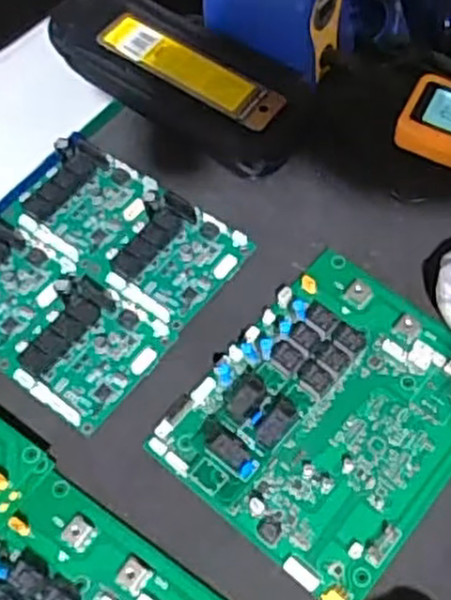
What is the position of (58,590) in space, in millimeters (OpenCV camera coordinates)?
(-98, 173, 458)

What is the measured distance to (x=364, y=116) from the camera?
0.592m

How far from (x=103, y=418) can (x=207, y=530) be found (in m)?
0.103

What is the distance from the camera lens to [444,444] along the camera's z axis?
1.582ft

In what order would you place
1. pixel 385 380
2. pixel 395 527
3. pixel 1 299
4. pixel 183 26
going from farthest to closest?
pixel 183 26
pixel 1 299
pixel 385 380
pixel 395 527

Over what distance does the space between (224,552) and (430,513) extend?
134 millimetres

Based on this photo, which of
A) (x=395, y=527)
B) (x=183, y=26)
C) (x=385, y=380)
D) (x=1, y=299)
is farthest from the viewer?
(x=183, y=26)

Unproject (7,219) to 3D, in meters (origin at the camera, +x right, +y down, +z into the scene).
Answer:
(-0.167, -0.063, 0.593)

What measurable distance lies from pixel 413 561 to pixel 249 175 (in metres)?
0.318

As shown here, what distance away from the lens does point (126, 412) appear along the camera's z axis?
20.47 inches

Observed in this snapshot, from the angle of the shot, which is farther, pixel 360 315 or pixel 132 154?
pixel 132 154

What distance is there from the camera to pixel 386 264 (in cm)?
56.0

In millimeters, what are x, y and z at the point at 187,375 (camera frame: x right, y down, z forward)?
(-26, 53, 527)

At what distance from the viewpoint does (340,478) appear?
0.480 m

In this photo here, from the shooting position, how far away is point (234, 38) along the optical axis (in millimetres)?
616

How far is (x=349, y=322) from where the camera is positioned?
532 mm

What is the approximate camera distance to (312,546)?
18.19 inches

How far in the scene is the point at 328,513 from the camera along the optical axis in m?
0.470

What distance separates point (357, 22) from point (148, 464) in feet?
1.562

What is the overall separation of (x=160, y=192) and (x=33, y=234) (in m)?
0.102

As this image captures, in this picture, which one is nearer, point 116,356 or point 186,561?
point 186,561

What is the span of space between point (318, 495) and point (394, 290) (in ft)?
0.545

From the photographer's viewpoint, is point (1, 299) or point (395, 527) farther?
point (1, 299)
